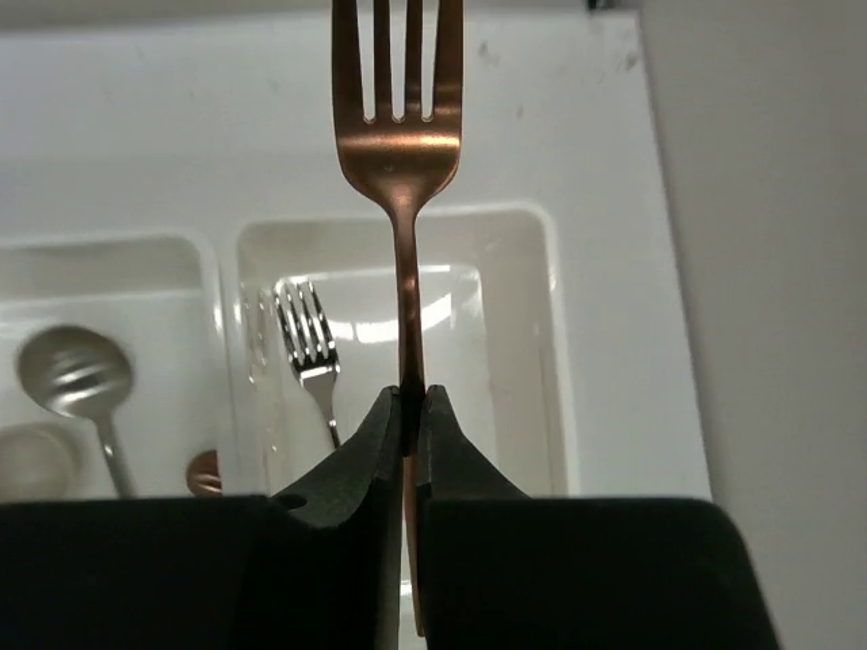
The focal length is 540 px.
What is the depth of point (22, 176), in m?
0.279
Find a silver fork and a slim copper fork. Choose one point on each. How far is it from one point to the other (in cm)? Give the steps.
Silver fork: pixel (309, 339), depth ≈ 29.5 cm
Slim copper fork: pixel (401, 149), depth ≈ 12.6 cm
Difference across the image ≈ 7.8 cm
Depth difference = 29.5 - 12.6 = 16.9 cm
Straight-line distance = √(difference across the image² + depth difference²) = √(7.8² + 16.9²) = 18.6 cm
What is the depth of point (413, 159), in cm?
12.6
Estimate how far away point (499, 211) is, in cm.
23.7
